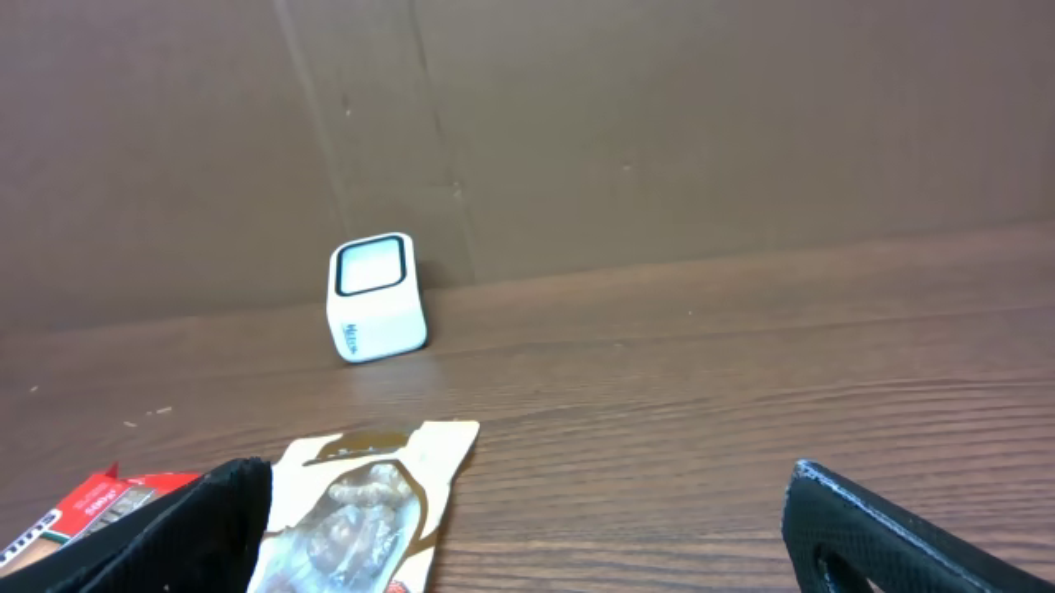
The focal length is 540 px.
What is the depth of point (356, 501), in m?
0.326
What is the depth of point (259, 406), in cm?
49.4
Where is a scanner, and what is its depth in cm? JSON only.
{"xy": [379, 297], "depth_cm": 52.0}
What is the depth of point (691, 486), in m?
0.324
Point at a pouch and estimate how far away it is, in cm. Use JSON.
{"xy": [371, 494], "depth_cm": 32.7}
